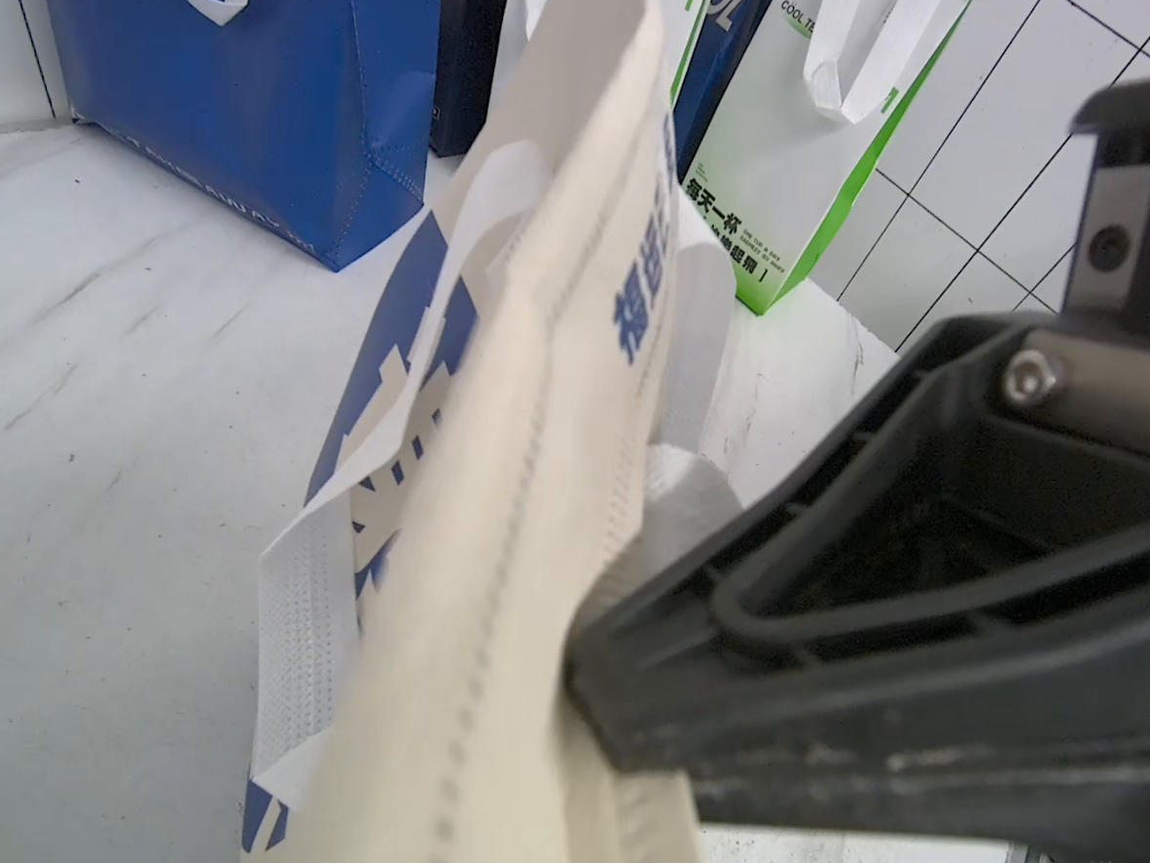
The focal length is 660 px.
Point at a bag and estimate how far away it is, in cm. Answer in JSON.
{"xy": [225, 65], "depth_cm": 35.3}
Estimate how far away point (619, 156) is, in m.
0.089
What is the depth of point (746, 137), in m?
0.515
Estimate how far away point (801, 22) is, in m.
0.462
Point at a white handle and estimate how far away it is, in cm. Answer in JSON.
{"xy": [841, 102], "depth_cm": 45.1}
